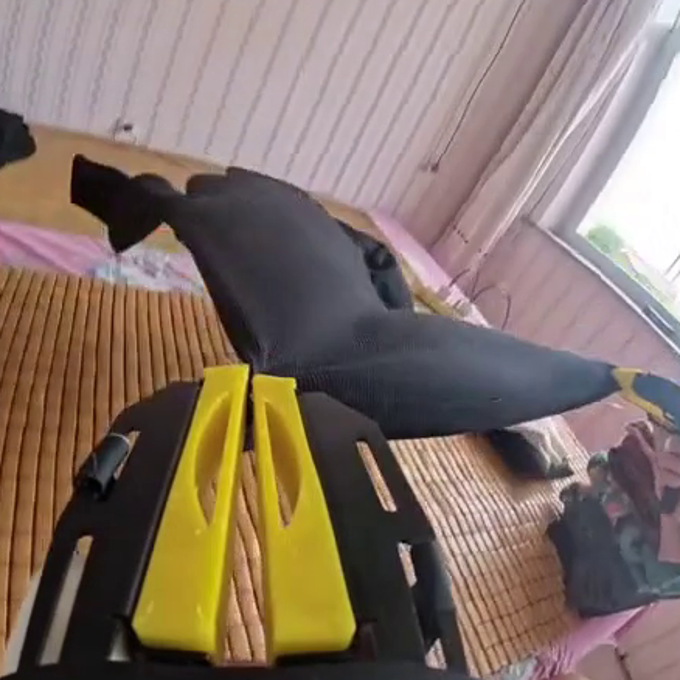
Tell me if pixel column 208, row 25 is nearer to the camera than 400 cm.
yes
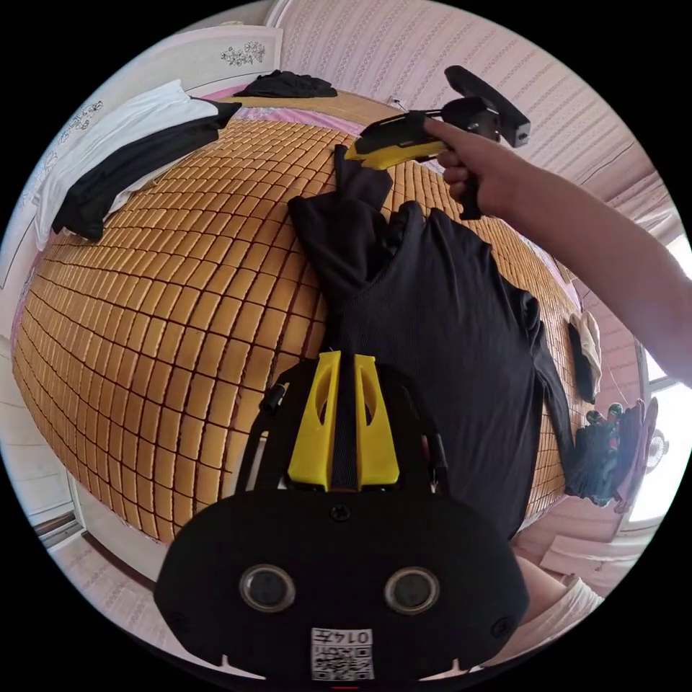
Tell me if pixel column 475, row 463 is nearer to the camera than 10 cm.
no
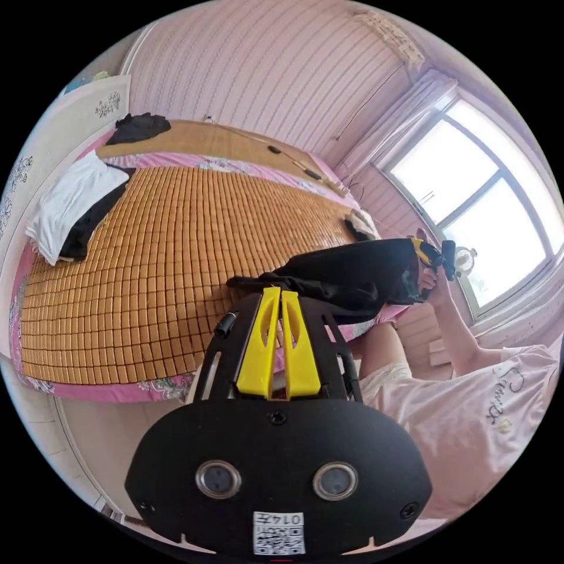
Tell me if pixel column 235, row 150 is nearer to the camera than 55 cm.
no
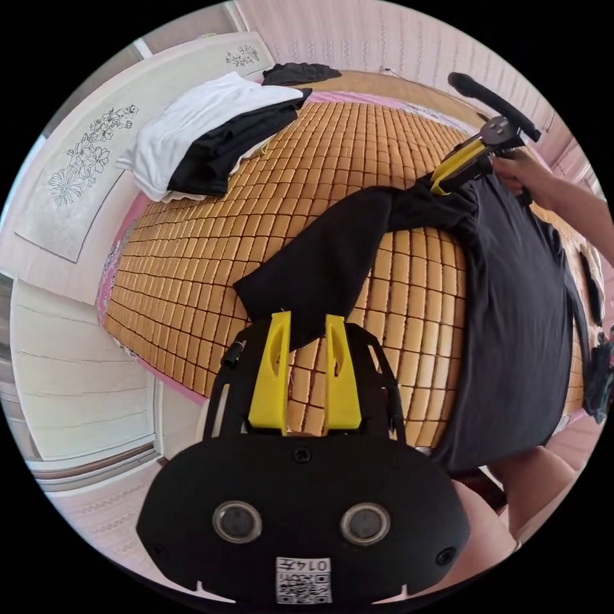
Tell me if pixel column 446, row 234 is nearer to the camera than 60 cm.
yes
